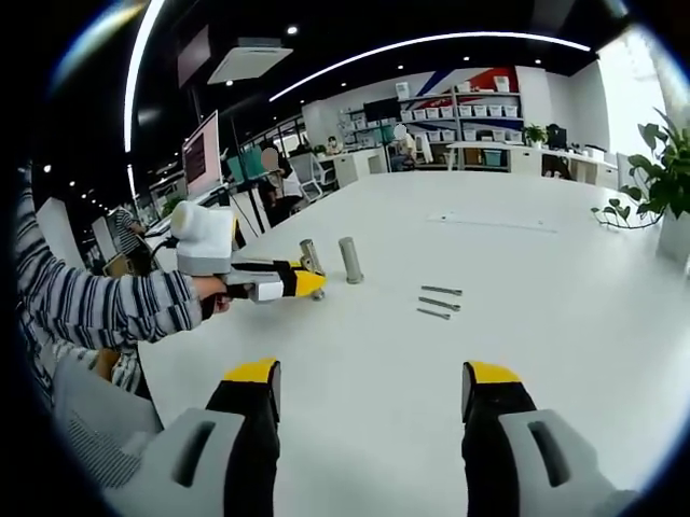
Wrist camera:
**Question:** What's the range from the camera to the point at x=506, y=397 in cm?
**Answer:** 8.5 cm

**Question:** The point at x=477, y=209 and the point at x=192, y=284: distance in cm?
**Answer:** 55.9 cm

**Question:** From the camera, how far is the point at x=192, y=284 in cm?
**Answer:** 18.4 cm

